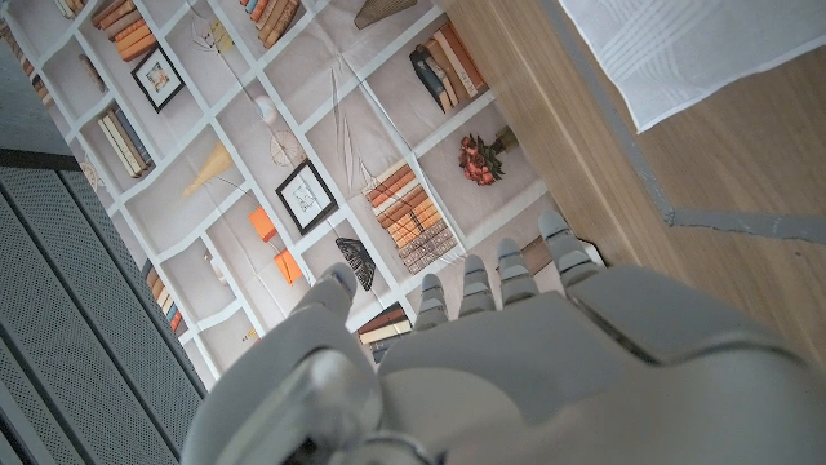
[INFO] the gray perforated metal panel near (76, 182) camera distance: 51.2 inches
